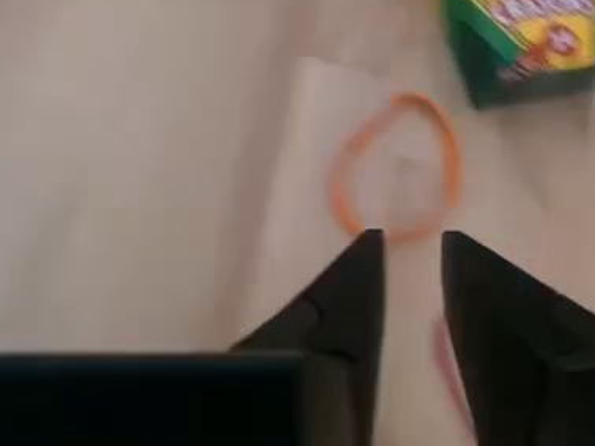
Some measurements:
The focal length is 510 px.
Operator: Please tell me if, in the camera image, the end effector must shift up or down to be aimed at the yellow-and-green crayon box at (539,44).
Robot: up
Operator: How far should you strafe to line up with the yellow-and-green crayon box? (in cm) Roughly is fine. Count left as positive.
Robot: -6
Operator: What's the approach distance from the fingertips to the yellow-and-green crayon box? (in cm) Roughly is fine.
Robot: 12
